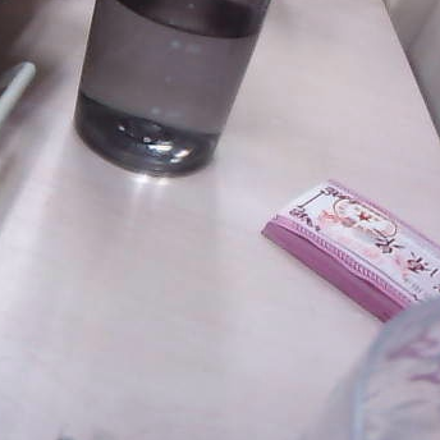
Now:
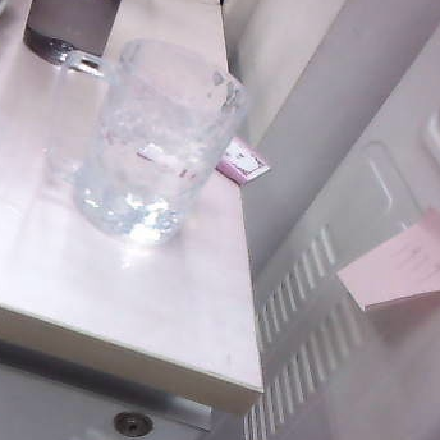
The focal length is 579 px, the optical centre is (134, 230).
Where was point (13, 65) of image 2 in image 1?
[53, 188]
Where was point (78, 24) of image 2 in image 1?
[175, 101]
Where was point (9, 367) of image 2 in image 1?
out of view
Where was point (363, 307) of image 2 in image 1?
out of view
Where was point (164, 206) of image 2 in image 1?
out of view
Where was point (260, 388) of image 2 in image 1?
out of view
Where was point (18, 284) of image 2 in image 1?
out of view
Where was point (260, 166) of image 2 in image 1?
out of view
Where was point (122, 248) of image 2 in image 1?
out of view
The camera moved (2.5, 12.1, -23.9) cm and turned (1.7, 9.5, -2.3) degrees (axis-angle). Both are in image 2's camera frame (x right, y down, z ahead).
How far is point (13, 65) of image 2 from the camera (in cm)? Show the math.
Same point in image 1: (53, 188)
Lens distortion: small
With the camera's turn undone = (53, 188) rotated by (-1.7, -9.5, 2.3) degrees = (-46, 199)
Parallax in y = 199 - 65 = 134 px
Pixels from centre = 199 - 230 = -31 px
Depth = (focal length * move down - pixels from centre * move ahead) / parallax = (579 * 12.1 - (-31) * (-23.9)) / 134 = (7005.9 - 740.9) / 134 = 6265 / 134 = 46.8 cm
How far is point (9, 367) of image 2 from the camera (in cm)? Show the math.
Same point in image 1: out of view, so can't triangulate
Depth ≈ 32.4 cm
